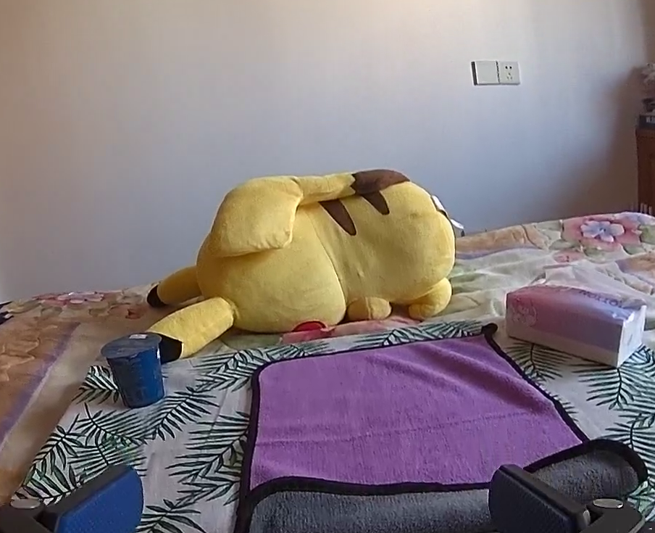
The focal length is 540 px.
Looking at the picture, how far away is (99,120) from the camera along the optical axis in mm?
1616

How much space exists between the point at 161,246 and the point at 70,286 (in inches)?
14.65

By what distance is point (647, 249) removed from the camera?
37.10 inches

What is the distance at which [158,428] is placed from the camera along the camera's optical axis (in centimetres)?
48.9

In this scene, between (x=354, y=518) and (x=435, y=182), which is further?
(x=435, y=182)

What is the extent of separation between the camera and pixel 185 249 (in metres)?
1.757

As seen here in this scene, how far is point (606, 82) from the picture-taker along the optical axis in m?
1.699

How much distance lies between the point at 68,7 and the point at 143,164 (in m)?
0.627

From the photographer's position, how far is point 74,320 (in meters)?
0.834

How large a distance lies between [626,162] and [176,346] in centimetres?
179.5

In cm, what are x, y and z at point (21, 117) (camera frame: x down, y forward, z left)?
(-54.2, 158.2, 102.9)

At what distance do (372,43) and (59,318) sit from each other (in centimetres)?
127.7

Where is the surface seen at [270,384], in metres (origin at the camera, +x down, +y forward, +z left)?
(0.122, 0.549, 0.059)

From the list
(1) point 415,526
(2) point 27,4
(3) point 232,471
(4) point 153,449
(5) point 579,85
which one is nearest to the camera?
(1) point 415,526

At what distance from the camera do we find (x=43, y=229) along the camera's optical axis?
168.9 centimetres

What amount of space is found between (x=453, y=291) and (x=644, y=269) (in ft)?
1.229

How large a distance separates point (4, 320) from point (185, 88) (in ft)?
3.439

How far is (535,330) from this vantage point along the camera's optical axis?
1.915 ft

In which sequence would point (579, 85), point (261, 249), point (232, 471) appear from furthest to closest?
1. point (579, 85)
2. point (261, 249)
3. point (232, 471)

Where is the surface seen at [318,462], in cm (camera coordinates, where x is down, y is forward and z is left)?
(15.4, 40.7, 0.7)

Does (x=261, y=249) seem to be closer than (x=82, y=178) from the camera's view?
Yes

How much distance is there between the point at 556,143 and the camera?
1748mm

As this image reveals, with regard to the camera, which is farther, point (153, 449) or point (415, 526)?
point (153, 449)
